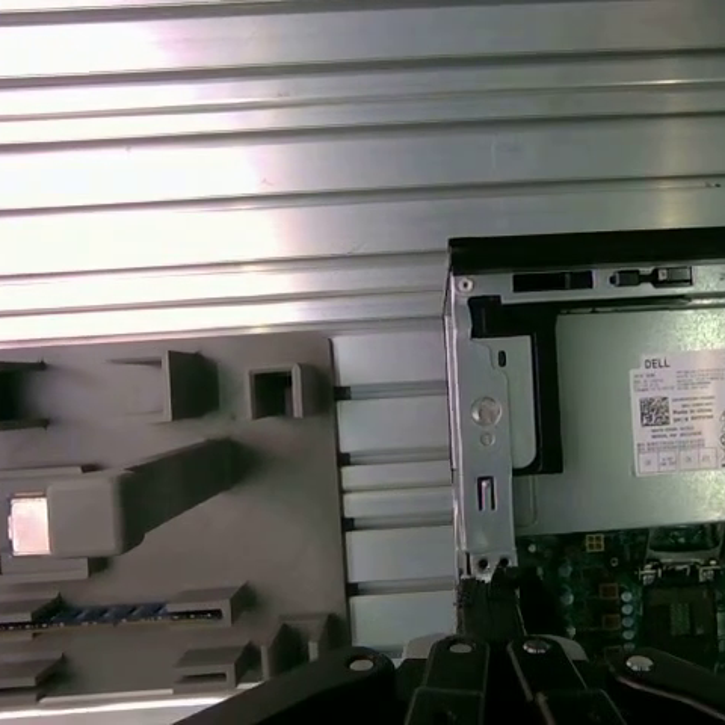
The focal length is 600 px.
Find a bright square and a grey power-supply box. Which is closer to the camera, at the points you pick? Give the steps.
Bright square: pixel (29, 524), depth: about 34.1 cm
Grey power-supply box: pixel (710, 416), depth: about 21.0 cm
Comparison: 21.0 < 34.1
Closer: grey power-supply box
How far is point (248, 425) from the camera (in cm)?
35.8
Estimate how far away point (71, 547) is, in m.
0.216
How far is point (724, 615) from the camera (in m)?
0.350
